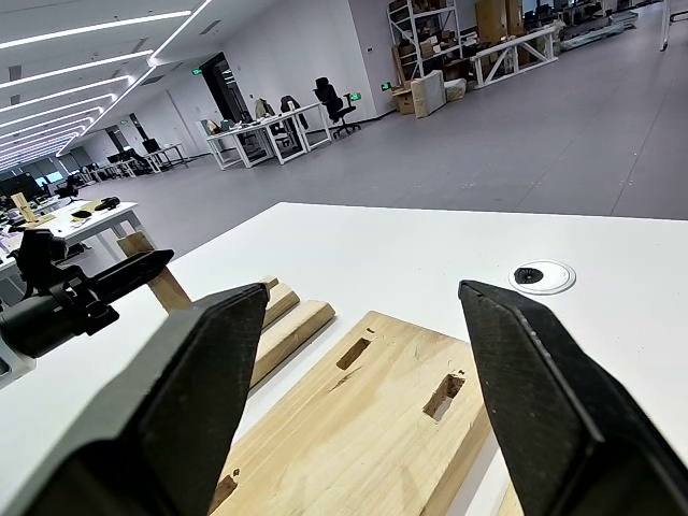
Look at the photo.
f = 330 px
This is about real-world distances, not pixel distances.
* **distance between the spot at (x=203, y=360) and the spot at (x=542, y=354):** 6.5 cm
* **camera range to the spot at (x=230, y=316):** 7.8 cm
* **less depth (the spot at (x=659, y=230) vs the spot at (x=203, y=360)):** the spot at (x=203, y=360)
